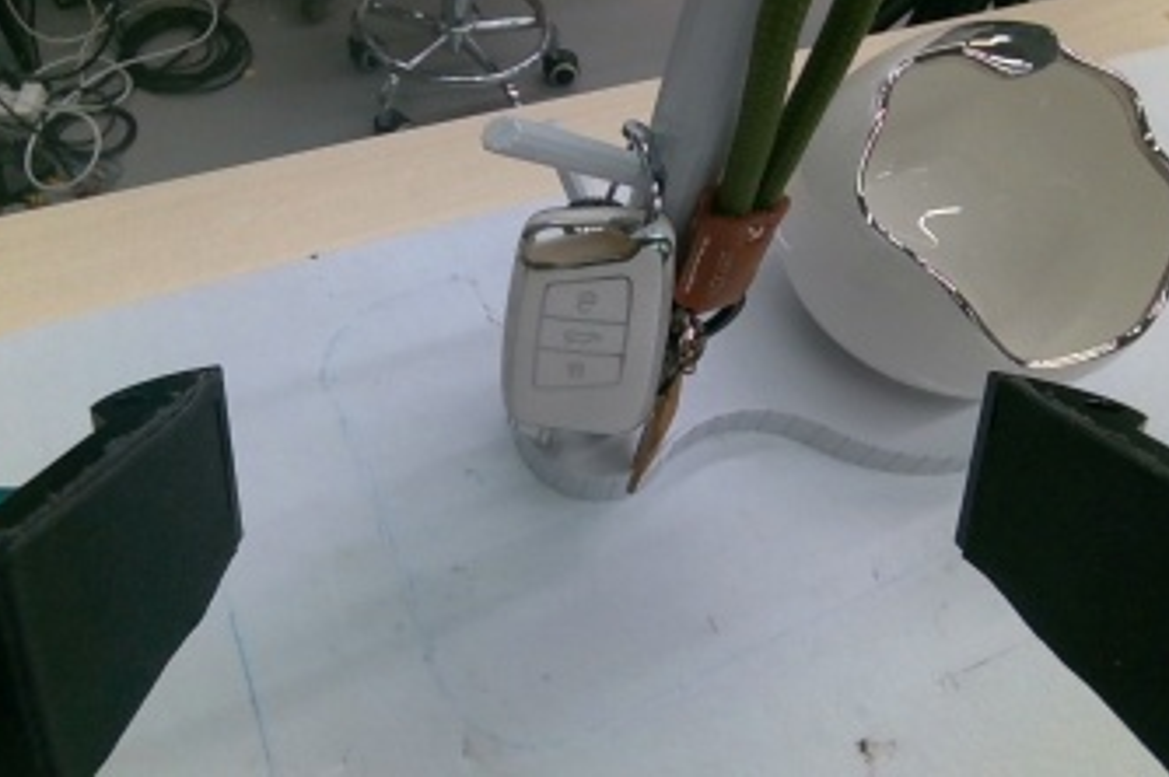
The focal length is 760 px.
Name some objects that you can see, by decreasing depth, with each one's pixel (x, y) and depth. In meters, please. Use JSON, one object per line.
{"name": "black cable", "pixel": [222, 57], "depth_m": 1.326}
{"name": "black cable", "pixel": [117, 127], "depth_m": 1.216}
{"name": "silver car key fob", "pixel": [589, 302], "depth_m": 0.178}

